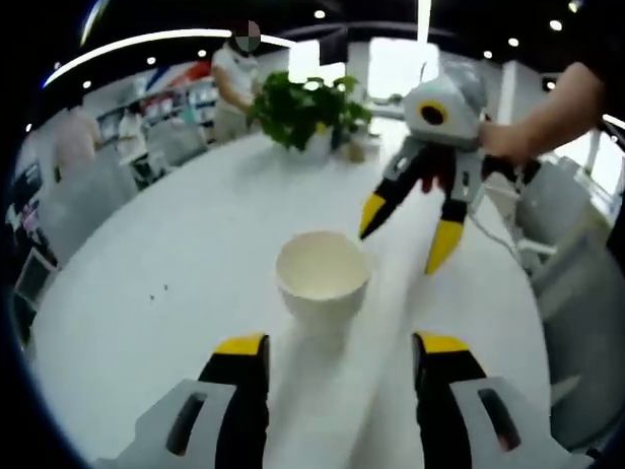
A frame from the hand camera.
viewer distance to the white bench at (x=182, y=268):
32.4cm
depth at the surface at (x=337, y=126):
62.0cm
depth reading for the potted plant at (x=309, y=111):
50.7cm
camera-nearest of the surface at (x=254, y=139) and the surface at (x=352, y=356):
the surface at (x=352, y=356)
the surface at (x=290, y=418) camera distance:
15.1cm
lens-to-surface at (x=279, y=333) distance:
23.0cm
